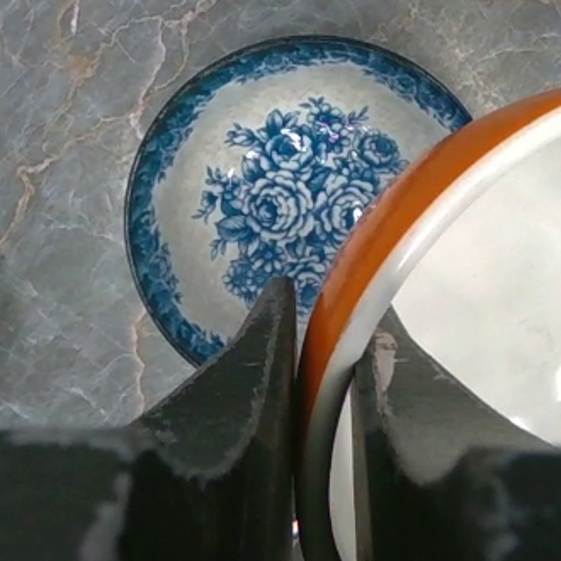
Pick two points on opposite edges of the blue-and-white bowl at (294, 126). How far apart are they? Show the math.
Actual span ≈ 10.9 cm
Edge pixels: (151, 313), (372, 46)
Apparent span = √((372 − 151)² + (313 − 46)²) = 347 px
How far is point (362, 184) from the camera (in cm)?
27.4
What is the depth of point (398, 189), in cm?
11.1
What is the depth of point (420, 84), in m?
0.225
